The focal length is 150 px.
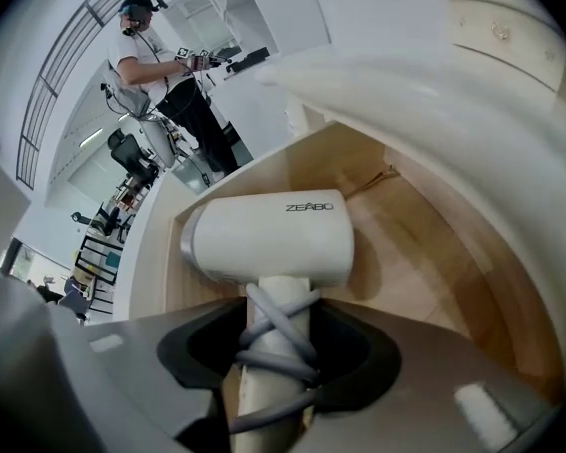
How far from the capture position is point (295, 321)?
0.243 ft

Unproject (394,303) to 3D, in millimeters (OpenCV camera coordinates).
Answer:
(91, 63, 100)

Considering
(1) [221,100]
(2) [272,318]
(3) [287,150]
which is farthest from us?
(1) [221,100]

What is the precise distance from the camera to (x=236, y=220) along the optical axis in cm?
8.1

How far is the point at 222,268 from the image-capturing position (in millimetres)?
85

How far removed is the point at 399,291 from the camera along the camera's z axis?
0.102 meters

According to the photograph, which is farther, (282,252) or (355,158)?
(355,158)

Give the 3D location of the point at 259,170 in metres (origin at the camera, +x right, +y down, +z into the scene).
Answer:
(-0.020, -0.048, 0.123)

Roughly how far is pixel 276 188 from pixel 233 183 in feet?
0.128

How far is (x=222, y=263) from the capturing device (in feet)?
0.274

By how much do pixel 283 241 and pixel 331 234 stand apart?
0.081ft

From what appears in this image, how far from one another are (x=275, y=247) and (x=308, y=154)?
9.3 centimetres

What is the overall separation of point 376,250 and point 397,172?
102 mm

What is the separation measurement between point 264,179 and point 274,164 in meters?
0.016

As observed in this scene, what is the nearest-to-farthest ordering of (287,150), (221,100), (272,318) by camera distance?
(272,318), (287,150), (221,100)

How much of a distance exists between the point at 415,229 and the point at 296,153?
0.437 feet

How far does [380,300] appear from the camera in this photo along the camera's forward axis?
10.6 cm

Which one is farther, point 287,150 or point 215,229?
point 287,150

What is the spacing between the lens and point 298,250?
77mm

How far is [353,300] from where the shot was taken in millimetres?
114

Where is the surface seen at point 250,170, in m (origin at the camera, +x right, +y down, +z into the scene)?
(-0.027, -0.048, 0.121)

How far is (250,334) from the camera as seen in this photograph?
7.2 cm

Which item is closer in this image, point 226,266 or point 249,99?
point 226,266
